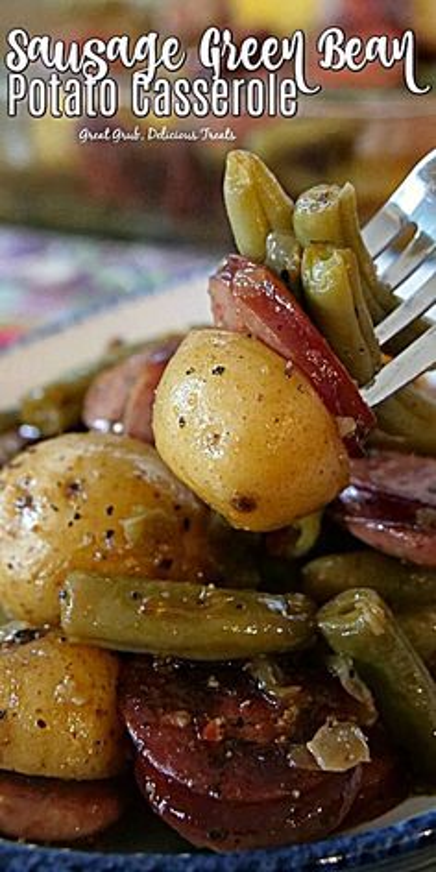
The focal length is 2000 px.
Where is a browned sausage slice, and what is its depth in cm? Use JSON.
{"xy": [235, 752], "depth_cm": 30.2}
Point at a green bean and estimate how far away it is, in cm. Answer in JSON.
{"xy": [183, 617], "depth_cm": 31.3}
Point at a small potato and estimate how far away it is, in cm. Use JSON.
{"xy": [246, 431], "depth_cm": 30.0}
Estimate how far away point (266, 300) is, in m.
0.302
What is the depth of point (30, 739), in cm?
30.6
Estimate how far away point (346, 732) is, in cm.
30.4
